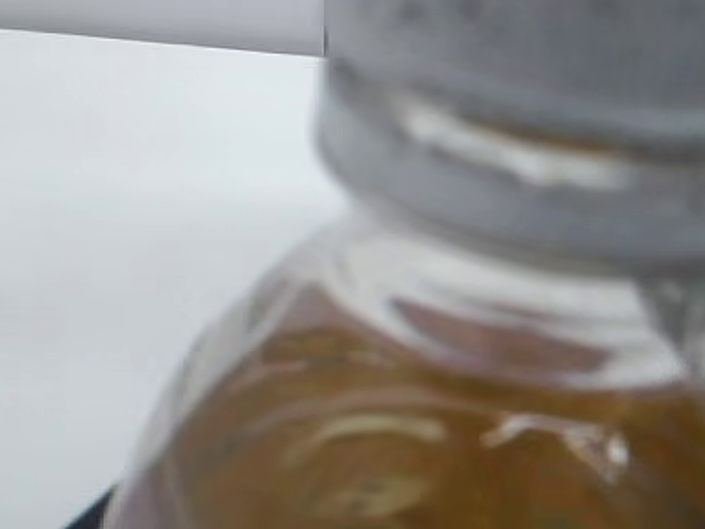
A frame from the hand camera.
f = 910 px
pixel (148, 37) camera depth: 67.6 cm
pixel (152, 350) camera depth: 36.4 cm
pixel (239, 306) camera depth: 39.0 cm
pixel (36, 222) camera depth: 44.5 cm
